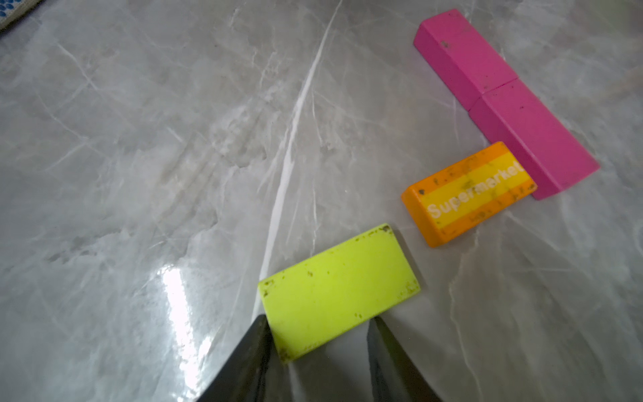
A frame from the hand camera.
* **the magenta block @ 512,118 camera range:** 0.121 metres
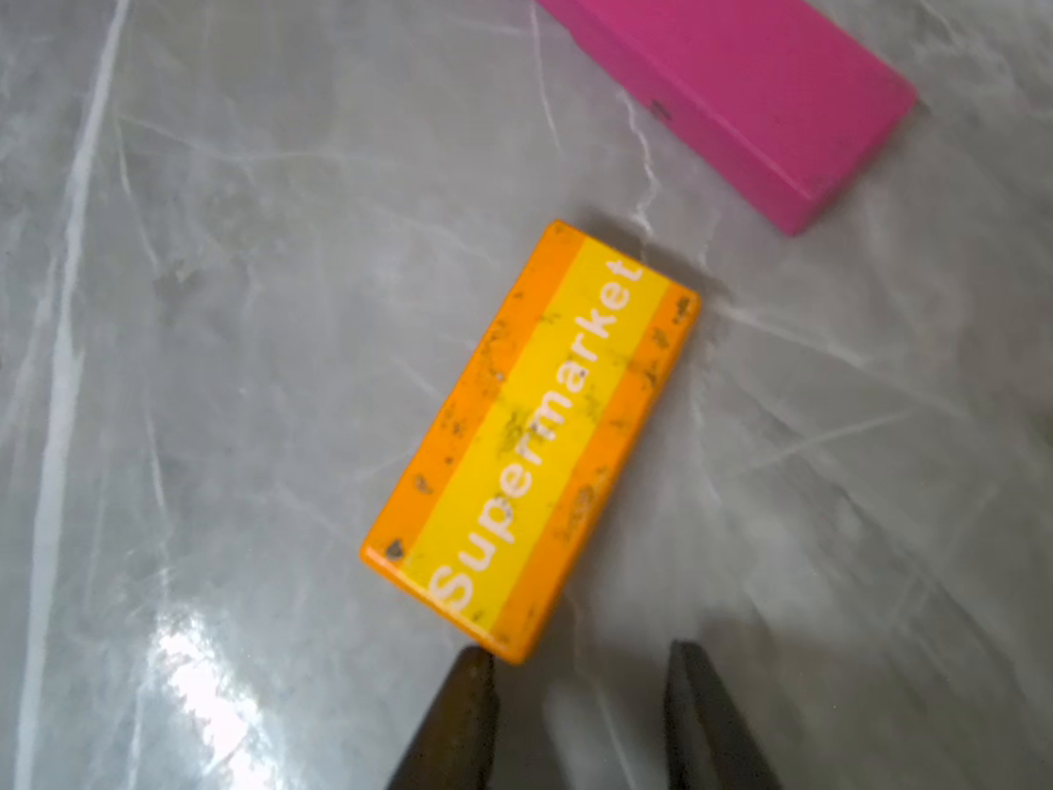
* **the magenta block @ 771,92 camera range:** 0.110 metres
